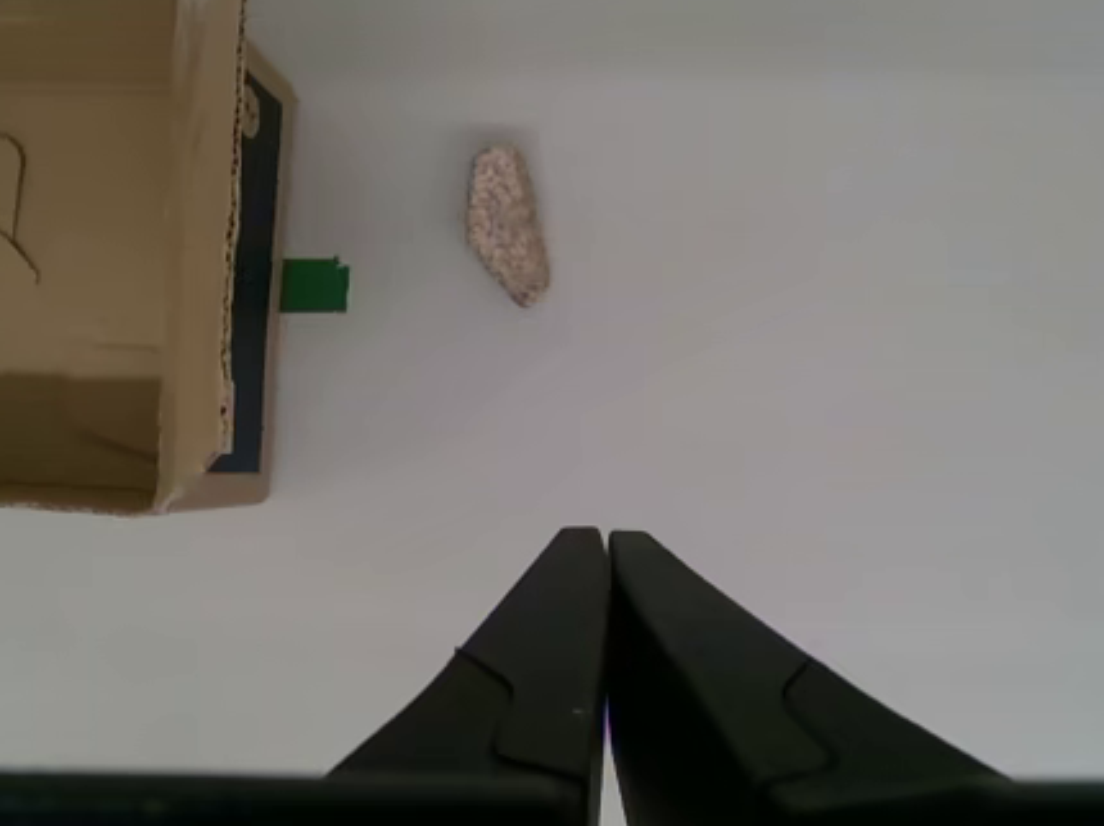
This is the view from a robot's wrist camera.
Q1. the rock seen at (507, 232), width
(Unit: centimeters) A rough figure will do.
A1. roughly 3 centimeters

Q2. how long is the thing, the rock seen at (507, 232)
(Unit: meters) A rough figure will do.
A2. roughly 0.07 meters

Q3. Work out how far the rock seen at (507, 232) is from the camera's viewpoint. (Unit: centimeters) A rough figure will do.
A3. roughly 42 centimeters

